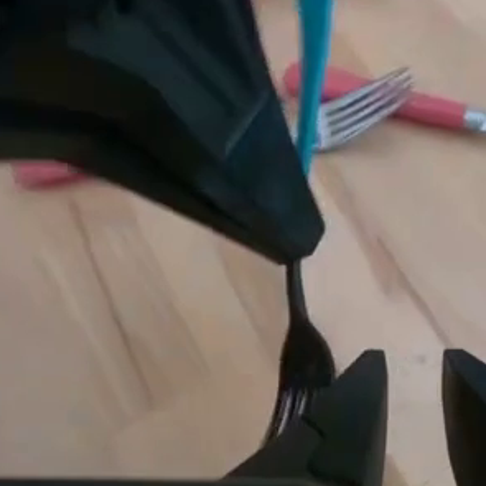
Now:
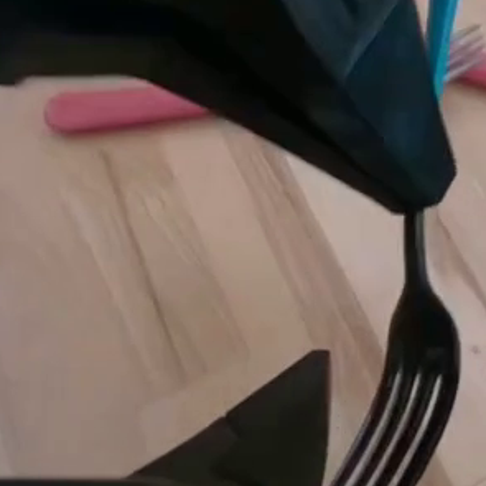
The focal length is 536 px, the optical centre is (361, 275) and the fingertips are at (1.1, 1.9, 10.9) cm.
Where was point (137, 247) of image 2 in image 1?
[105, 286]
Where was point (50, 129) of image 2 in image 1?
[19, 185]
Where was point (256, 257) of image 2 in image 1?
[215, 288]
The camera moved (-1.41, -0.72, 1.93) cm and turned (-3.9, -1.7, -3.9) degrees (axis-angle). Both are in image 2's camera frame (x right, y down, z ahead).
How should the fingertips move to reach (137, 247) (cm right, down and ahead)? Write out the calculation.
In image 1: (105, 286)
Lens distortion: small
Corrected for the turn = (105, 286) rotated by (3.9, 1.7, 3.9) degrees = (125, 233)
Shift in y = 233 − 247 = -14 px
Pixels from centre = 233 − 275 = -42 px
Depth = (focal length × move down − pixels from centre × move ahead) / shift = (536 × (-0.72) − (-42) × 1.93) / (-14) = (-385.92 − (-81.06)) / (-14) = -304.86 / (-14) = 21.8 cm
Right of the camera = (x − centre x) × depth / focal length = (137 − 361) × 21.8 / 536 = -9.1 cm
Down from the camera = (y − centre y) × depth / focal length = (247 − 275) × 21.8 / 536 = -1.1 cm
Offset = (right, down, depth) − fingertips = (-9.1, -1.1, 21.8) − (1.1, 1.9, 10.9) = (-10.2, -3.0, 10.9) cm
Between the fingers? no
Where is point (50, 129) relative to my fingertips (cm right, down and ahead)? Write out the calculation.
In image 1: (19, 185)
Lens distortion: small
Corrected for the turn = (19, 185) rotated by (3.9, 1.7, 3.9) degrees = (44, 126)
Shift in x = 44 − 50 = -6 px, too small to triangulate
Estimated depth ≈ 23.4 cm
Right of the camera ≈ -13.8 cm
Down from the camera ≈ -6.5 cm
Offset = (right, down, depth) − fingertips = (-13.8, -6.5, 23.4) − (1.1, 1.9, 10.9) = (-14.9, -8.4, 12.5) cm
Between the fingers? no
